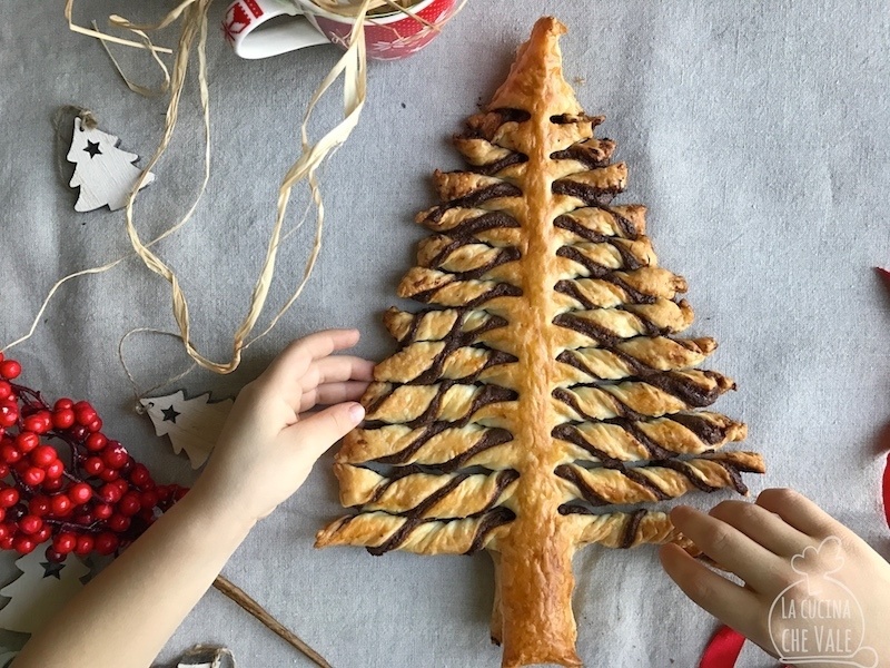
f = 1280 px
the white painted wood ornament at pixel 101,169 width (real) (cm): 4.1
